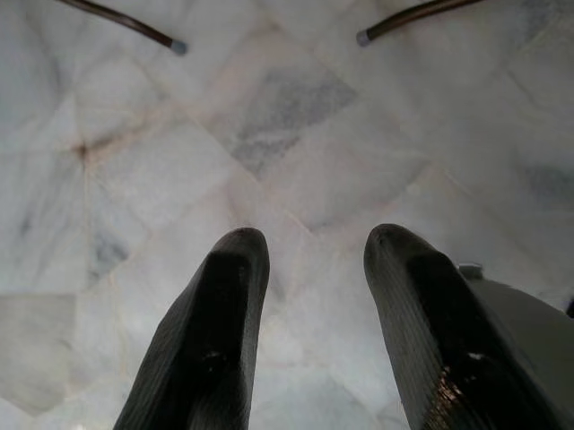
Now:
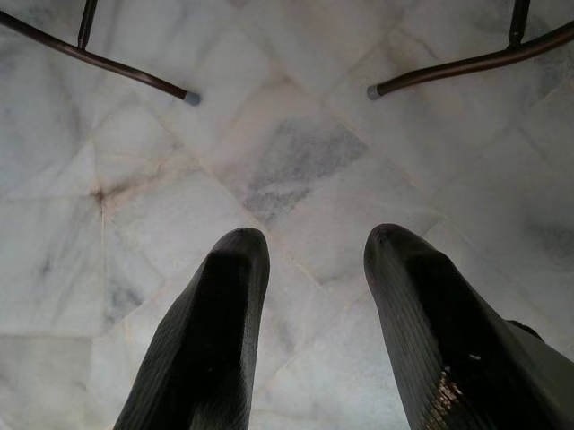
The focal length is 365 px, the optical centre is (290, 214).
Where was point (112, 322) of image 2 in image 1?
[97, 277]
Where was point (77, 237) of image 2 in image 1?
[59, 193]
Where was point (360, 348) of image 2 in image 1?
[351, 292]
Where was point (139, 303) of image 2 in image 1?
[125, 257]
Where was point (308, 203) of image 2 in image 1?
[297, 151]
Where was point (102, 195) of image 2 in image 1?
[85, 150]
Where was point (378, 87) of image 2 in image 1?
[367, 31]
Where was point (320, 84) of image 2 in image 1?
[310, 32]
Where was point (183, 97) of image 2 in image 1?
[169, 45]
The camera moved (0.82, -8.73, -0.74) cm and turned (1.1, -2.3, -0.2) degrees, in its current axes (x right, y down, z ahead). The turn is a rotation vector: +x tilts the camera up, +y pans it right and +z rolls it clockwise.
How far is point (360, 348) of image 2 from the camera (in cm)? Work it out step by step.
Match in image 1: (351, 292)
Lens distortion: small
With the camera's turn undone = (351, 292) rotated by (-1.1, 2.3, 0.2) degrees = (366, 300)
Disparity in y = 300 - 348 = -48 px
Pixels from centre = 300 - 214 = 86 px
Depth = (focal length · move down - pixels from centre · move ahead) / disparity = (365 · (-8.73) - 86 · (-0.74)) / (-48) = (-3186.45 - (-63.64)) / (-48) = -3122.81 / (-48) = 65.1 cm
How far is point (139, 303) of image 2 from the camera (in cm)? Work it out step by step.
Match in image 1: (125, 257)
Lens distortion: small
With the camera's turn undone = (125, 257) rotated by (-1.1, 2.3, 0.2) degrees = (142, 263)
Disparity in y = 263 - 303 = -40 px
Pixels from centre = 263 - 214 = 49 px
Depth = (focal length · move down - pixels from centre · move ahead) / disparity = (365 · (-8.73) - 49 · (-0.74)) / (-40) = (-3186.45 - (-36.26)) / (-40) = -3150.19 / (-40) = 78.8 cm
